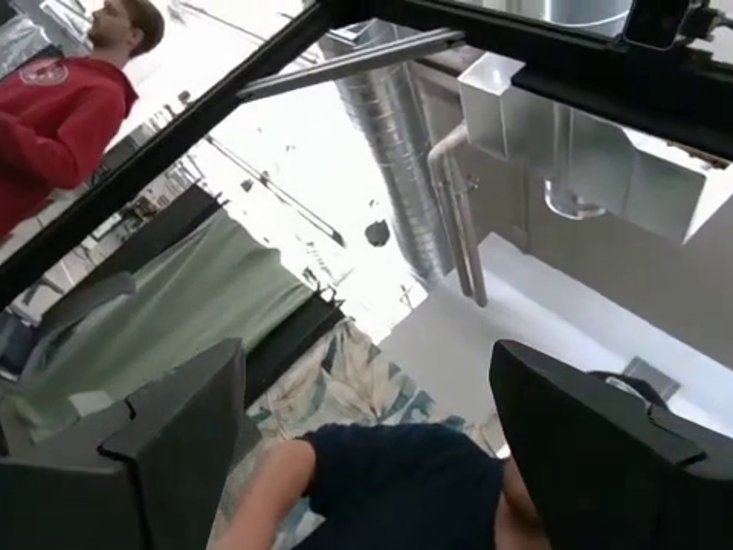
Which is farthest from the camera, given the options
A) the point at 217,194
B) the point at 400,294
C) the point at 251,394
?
the point at 400,294

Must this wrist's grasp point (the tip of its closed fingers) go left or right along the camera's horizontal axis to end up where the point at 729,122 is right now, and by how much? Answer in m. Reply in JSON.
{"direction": "right", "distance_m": 0.302}

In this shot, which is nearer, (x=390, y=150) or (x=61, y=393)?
(x=61, y=393)

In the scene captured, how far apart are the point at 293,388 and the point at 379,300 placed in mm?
1954

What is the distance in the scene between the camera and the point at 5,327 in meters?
2.192

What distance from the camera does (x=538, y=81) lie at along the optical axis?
0.543 m

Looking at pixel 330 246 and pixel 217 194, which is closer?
pixel 217 194

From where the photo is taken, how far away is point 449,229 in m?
3.317

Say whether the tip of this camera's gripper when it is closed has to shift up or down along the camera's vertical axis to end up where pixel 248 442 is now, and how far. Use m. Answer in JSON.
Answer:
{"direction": "down", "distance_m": 0.737}

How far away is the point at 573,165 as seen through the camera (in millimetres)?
1889

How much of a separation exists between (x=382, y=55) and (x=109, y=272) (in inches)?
110.07

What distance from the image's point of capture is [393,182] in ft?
11.798

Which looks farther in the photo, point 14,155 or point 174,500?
point 14,155

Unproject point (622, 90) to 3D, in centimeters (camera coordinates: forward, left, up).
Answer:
(48.6, -24.3, 17.5)

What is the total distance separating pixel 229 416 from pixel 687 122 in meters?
0.506

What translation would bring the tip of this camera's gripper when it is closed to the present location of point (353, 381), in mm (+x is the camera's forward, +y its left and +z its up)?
(2212, 68, -479)

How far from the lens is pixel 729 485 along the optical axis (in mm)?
54

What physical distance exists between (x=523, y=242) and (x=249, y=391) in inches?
95.99

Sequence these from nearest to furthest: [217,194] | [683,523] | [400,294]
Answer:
1. [683,523]
2. [217,194]
3. [400,294]

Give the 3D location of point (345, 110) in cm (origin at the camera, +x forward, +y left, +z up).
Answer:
(313.3, 13.5, 103.7)

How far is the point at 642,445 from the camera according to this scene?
0.216 feet

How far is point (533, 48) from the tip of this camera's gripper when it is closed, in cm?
52.5

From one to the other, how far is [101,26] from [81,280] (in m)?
1.548

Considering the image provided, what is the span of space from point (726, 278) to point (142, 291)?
3186 millimetres

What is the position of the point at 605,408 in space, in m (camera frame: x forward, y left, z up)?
(0.076, -0.035, -0.020)

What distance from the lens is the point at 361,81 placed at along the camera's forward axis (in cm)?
284.6

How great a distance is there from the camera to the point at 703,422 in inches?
120.46
